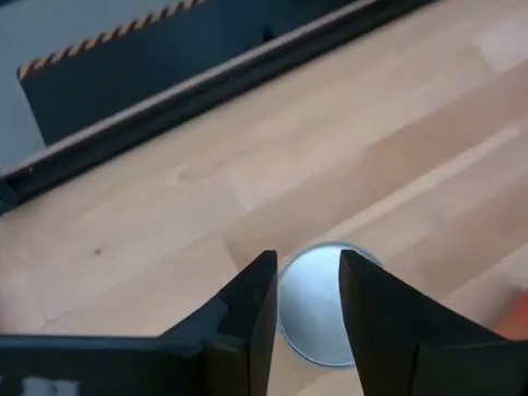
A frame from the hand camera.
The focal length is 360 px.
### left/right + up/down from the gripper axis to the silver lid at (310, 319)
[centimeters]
right 0.9 centimeters, down 6.8 centimeters

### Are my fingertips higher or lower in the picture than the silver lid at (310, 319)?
higher

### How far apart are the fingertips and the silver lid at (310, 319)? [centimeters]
9.0 centimeters

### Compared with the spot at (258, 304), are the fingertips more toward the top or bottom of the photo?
top

